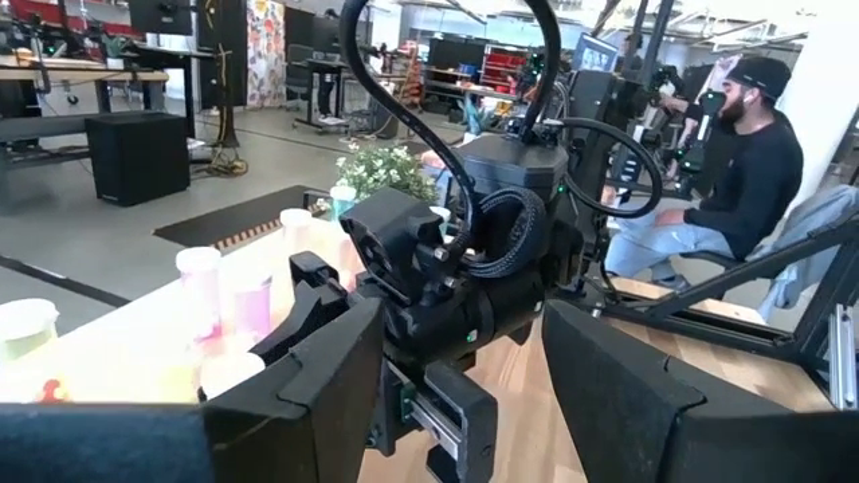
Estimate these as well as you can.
How far do the fingertips need to slide left or right to match up with the white cap located at 28,315? Just about 21.1 cm to the left.
How far off is the white cap located at 28,315 from whoever took this picture? 21.4 cm, roughly.
